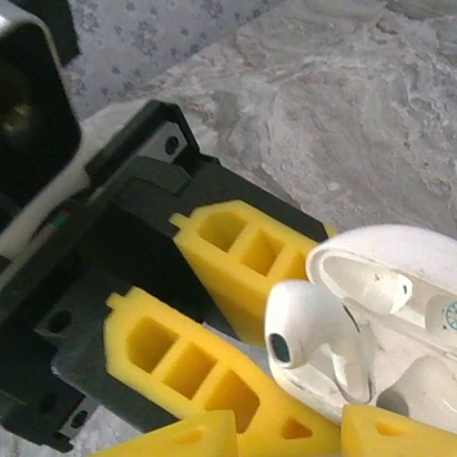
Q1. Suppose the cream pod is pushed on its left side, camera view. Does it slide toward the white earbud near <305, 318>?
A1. No

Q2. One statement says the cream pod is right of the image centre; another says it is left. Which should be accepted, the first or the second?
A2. The first

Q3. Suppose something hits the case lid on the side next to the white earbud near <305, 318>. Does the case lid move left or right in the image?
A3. Right

